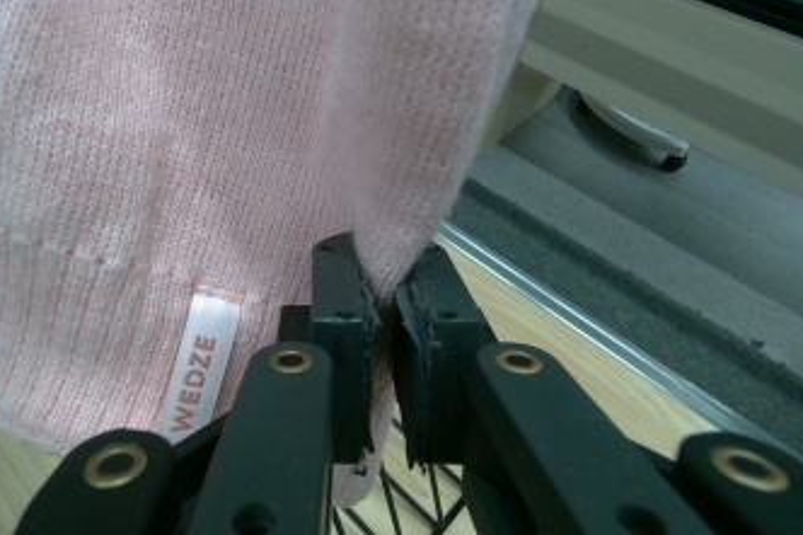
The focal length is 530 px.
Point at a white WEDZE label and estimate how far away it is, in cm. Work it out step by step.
Position in the image: (209, 337)
Opposite edges: (174, 363), (221, 376)
Apparent size = sqrt((221 - 174)^2 + (376 - 363)^2) = 49 px
Real size ≈ 1.3 cm
Depth = focal length * real size / apparent size = 530 * 1.3 / 49 = 14.1 cm
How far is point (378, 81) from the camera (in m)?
0.086
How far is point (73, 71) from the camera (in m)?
0.113
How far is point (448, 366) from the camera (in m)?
0.077
